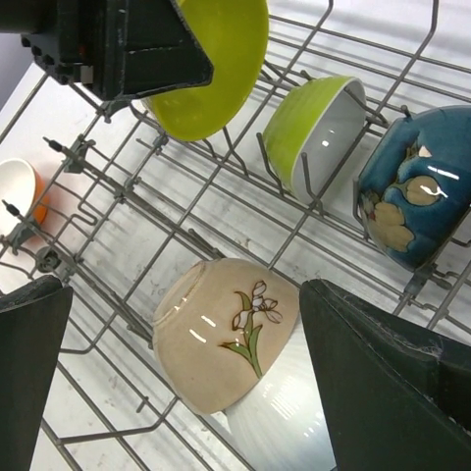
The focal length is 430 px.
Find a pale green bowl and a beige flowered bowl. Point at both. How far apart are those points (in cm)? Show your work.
Pale green bowl: at (317, 122), depth ~ 31.4 cm
Beige flowered bowl: at (227, 311), depth ~ 26.8 cm
Gap across the image ~ 14.9 cm
Depth gap = 31.4 - 26.8 = 4.6 cm
Distance = sqrt(gap across the image**2 + depth gap**2) = sqrt(14.9**2 + 4.6**2) = 15.6 cm
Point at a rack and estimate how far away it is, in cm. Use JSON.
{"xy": [167, 203], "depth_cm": 50.5}
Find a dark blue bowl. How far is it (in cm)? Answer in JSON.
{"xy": [444, 149], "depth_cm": 25.4}
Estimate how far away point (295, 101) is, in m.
0.34
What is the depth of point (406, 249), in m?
0.28
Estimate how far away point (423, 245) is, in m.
0.27
